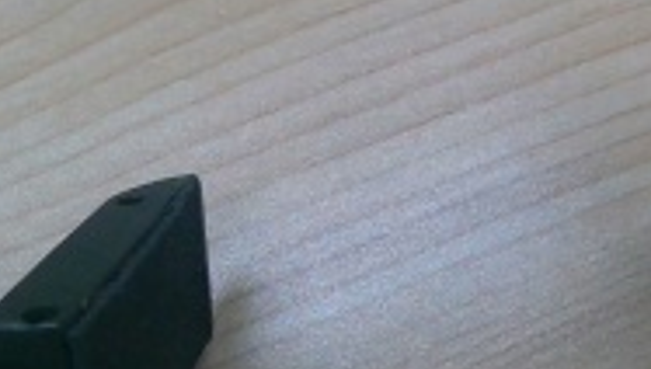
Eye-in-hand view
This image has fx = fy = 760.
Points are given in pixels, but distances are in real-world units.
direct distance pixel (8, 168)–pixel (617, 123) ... 102 millimetres
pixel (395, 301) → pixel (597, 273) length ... 31 millimetres
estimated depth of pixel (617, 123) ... 124 millimetres
